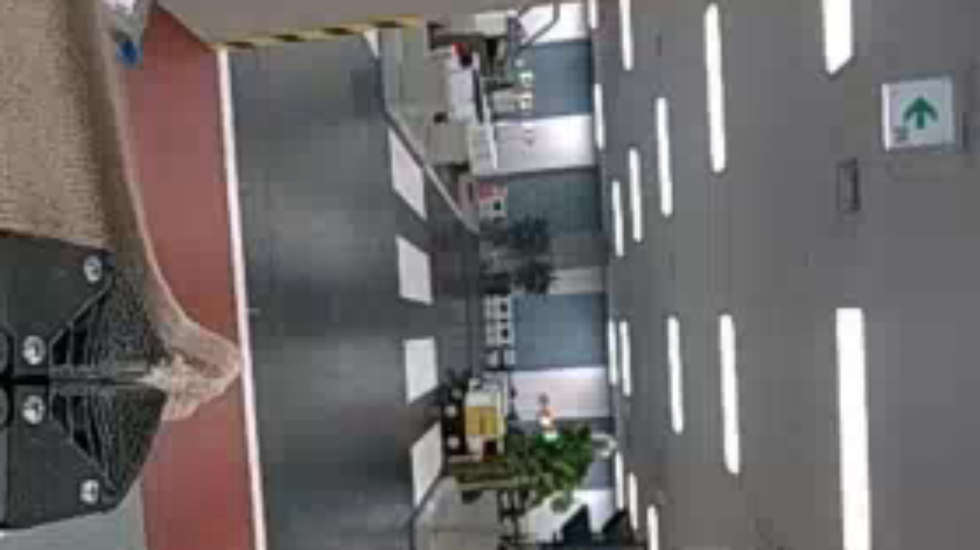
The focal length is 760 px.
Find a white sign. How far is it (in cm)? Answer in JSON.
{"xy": [918, 113], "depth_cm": 262.2}
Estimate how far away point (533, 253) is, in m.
12.452
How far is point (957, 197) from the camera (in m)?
2.725
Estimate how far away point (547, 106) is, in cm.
1215.1
